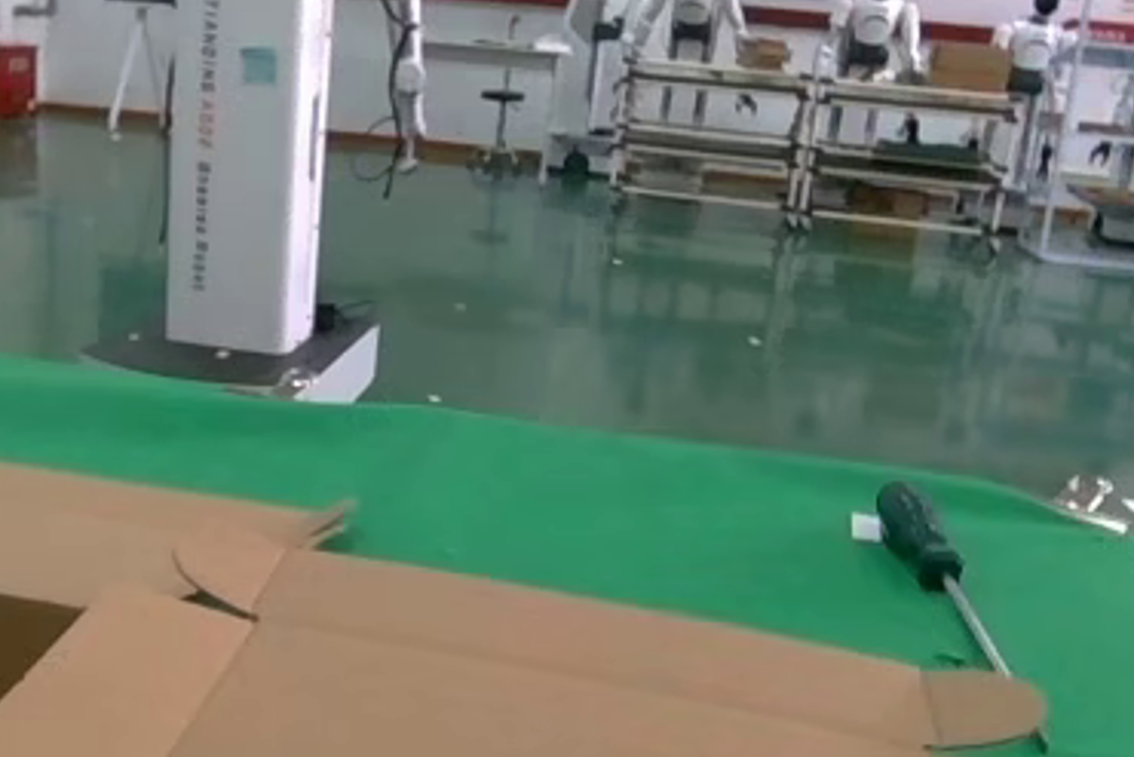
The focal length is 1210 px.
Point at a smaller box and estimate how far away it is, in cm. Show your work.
Position in the image: (963, 68)
Edge pixels: (930, 62), (1009, 72)
Apparent span = √((1009 − 930)² + (72 − 62)²) = 80 px
Actual span ≈ 38.9 cm
Distance from the camera = focal length × actual span / apparent span = 1210 × 38.9 / 80 = 588.4 cm
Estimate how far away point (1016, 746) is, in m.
0.494
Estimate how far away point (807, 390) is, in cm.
368.9
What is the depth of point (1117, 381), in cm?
403.1
